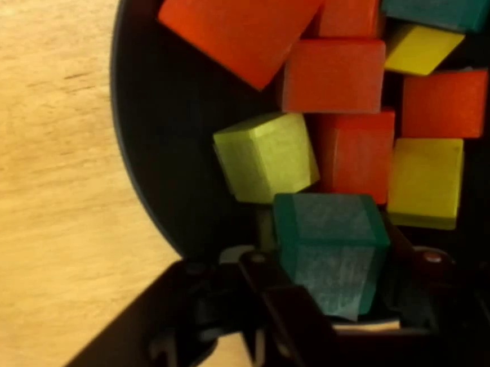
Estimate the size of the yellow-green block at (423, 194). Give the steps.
Real size ≈ 3.8 cm
Edge pixels: (421, 227), (429, 139)
Apparent size = √((429 - 421)² + (227 - 139)²) = 88 px
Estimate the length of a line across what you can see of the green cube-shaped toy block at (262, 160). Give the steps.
Real size ≈ 4.0 cm
Edge pixels: (224, 173), (310, 144)
Apparent size = √((310 - 224)² + (173 - 144)²) = 91 px
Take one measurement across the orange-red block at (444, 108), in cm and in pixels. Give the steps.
Real size ≈ 2.7 cm
Edge pixels: (444, 137), (445, 72)
Apparent size = √((445 - 444)² + (137 - 72)²) = 65 px
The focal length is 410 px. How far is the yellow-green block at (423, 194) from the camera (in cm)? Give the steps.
Distance from the camera = focal length · real size / apparent size = 410 · 3.8 / 88 = 17.7 cm
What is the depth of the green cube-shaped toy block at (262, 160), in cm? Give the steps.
Distance from the camera = focal length · real size / apparent size = 410 · 4.0 / 91 = 18.0 cm
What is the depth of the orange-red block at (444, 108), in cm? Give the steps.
Distance from the camera = focal length · real size / apparent size = 410 · 2.7 / 65 = 17.0 cm
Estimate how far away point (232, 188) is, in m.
0.19
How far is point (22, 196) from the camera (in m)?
0.21
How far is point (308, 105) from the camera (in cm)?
16.0
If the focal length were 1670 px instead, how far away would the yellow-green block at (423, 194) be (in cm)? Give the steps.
Distance from the camera = focal length · real size / apparent size = 1670 · 3.8 / 88 = 72.1 cm
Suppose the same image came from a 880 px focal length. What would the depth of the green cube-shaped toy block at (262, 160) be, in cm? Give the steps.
Distance from the camera = focal length · real size / apparent size = 880 · 4.0 / 91 = 38.7 cm
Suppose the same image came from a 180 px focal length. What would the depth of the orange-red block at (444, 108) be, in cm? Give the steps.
Distance from the camera = focal length · real size / apparent size = 180 · 2.7 / 65 = 7.5 cm
